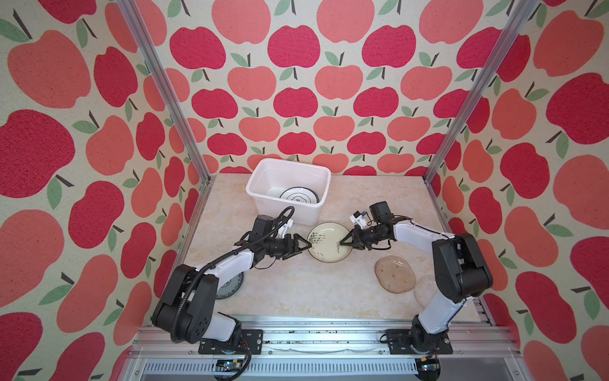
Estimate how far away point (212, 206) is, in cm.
112.1
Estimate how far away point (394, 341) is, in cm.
74.5
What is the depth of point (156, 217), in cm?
86.2
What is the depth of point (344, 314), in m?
0.81
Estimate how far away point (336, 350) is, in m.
0.74
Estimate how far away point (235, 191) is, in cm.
117.3
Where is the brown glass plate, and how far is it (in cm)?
(394, 273), 90.8 cm
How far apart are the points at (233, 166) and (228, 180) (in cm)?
7.8
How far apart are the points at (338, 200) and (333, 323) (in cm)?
54.1
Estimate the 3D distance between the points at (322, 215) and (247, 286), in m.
0.44
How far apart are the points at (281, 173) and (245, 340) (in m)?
0.66
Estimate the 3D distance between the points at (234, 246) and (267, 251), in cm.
13.4
